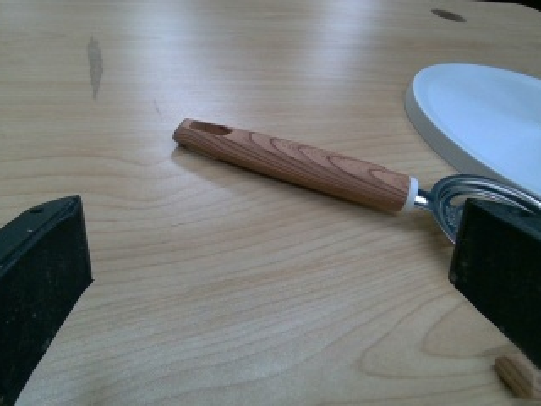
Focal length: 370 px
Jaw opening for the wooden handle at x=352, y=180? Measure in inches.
0.7 in
